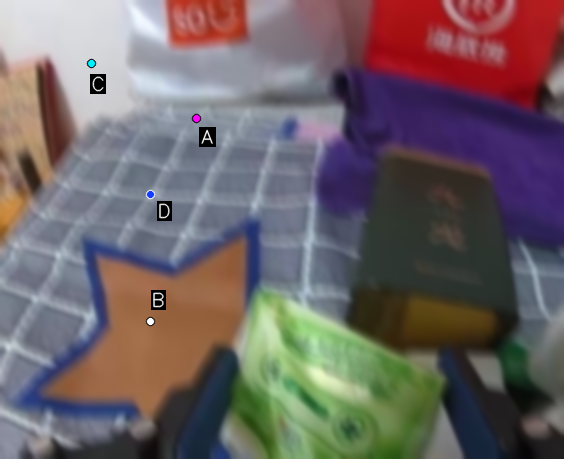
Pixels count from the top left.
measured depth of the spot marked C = 557 mm.
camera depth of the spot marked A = 360 mm.
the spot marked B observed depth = 204 mm.
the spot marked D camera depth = 290 mm.
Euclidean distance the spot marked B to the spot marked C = 566 mm.
